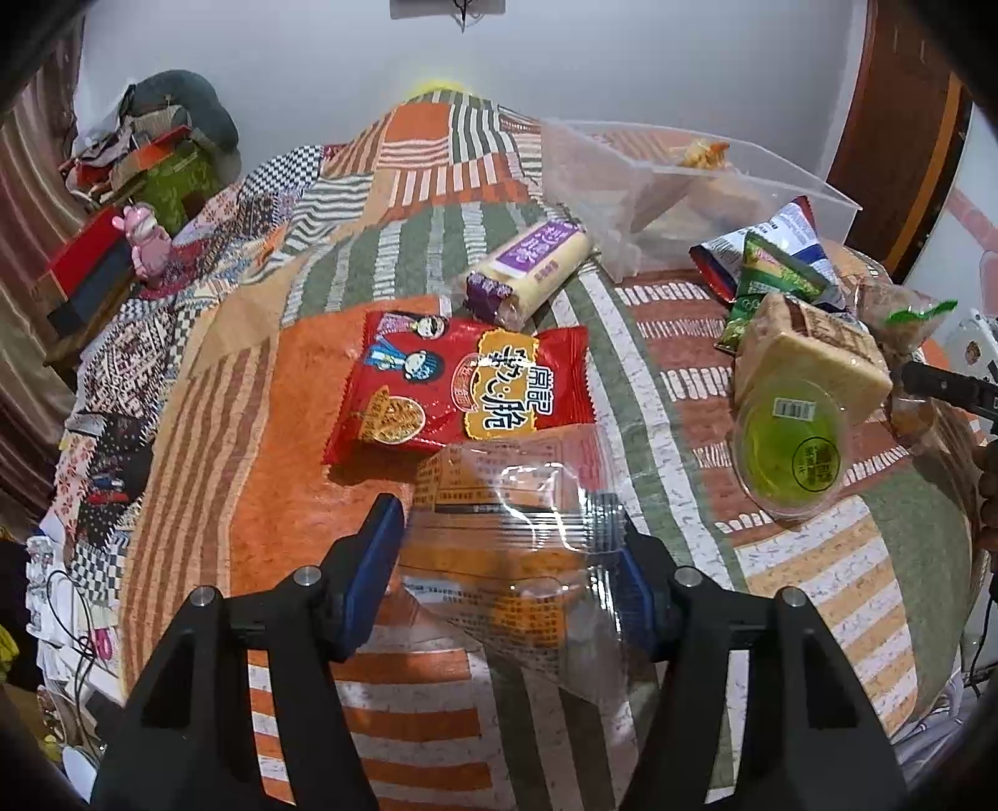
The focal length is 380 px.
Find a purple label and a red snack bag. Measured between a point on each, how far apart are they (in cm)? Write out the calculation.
Purple label: pixel (535, 246), depth ≈ 22.1 cm
Red snack bag: pixel (431, 381), depth ≈ 16.5 cm
Offset across the image ≈ 10.1 cm
Depth offset = 22.1 − 16.5 = 5.6 cm
Total distance = √(offset across the image² + depth offset²) = √(10.1² + 5.6²) = 11.5 cm
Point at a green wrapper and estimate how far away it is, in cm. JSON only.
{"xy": [771, 269], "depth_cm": 15.5}
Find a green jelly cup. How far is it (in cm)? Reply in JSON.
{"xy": [791, 432], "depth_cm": 11.8}
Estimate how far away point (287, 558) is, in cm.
13.6
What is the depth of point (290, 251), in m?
0.351
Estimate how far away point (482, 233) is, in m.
0.260
